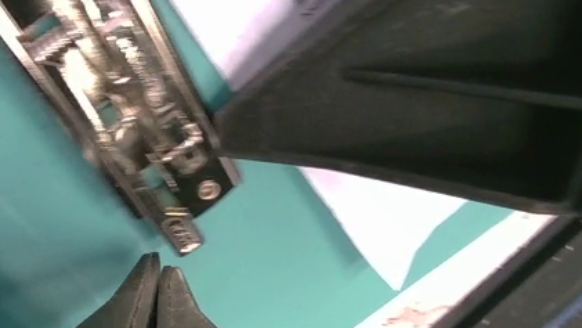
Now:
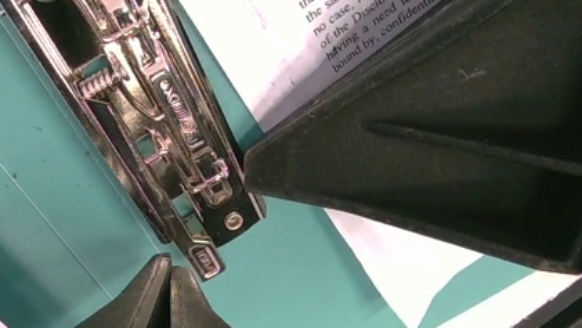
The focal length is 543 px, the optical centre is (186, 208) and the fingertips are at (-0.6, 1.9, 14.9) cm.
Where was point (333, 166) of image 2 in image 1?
[311, 122]
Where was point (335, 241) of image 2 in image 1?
[312, 201]
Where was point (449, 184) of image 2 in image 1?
[436, 131]
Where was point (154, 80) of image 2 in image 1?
[111, 39]
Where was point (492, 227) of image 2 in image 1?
[484, 173]
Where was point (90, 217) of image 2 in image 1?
[54, 198]
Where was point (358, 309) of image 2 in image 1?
[339, 271]
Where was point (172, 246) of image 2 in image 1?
[145, 221]
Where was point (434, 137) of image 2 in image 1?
[418, 81]
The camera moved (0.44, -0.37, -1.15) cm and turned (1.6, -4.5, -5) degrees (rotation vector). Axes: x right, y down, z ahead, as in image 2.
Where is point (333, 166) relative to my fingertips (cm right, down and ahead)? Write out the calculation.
In image 1: (311, 122)
Lens distortion: small
Corrected for the turn = (311, 122) rotated by (-1.6, 4.5, 5) degrees = (363, 149)
Shift in x = 363 - 333 = 30 px
Pixels from centre = 363 - 186 = 177 px
Depth = (focal length * move right - pixels from centre * move ahead) / shift = (543 * 0.44 - 177 * (-1.15)) / 30 = (238.92 - (-203.55)) / 30 = 442.47 / 30 = 14.7 cm
Right of the camera = (x - centre x) * depth / focal length = (333 - 186) * 14.7 / 543 = 4.0 cm
Down from the camera = (y - centre y) * depth / focal length = (166 - 208) * 14.7 / 543 = -1.1 cm
Offset = (right, down, depth) - fingertips = (4.0, -1.1, 14.7) - (-0.6, 1.9, 14.9) = (4.6, -3.0, -0.2) cm
Between the fingers? no
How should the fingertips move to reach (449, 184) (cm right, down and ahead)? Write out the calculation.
In image 1: (436, 131)
Lens distortion: small
Corrected for the turn = (436, 131) rotated by (-1.6, 4.5, 5) degrees = (494, 168)
Shift in x = 494 - 449 = 45 px
Pixels from centre = 494 - 186 = 308 px
Depth = (focal length * move right - pixels from centre * move ahead) / shift = (543 * 0.44 - 308 * (-1.15)) / 45 = (238.92 - (-354.2)) / 45 = 593.12 / 45 = 13.2 cm
Right of the camera = (x - centre x) * depth / focal length = (449 - 186) * 13.2 / 543 = 6.4 cm
Down from the camera = (y - centre y) * depth / focal length = (184 - 208) * 13.2 / 543 = -0.6 cm
Offset = (right, down, depth) - fingertips = (6.4, -0.6, 13.2) - (-0.6, 1.9, 14.9) = (7.0, -2.5, -1.7) cm
Between the fingers? no
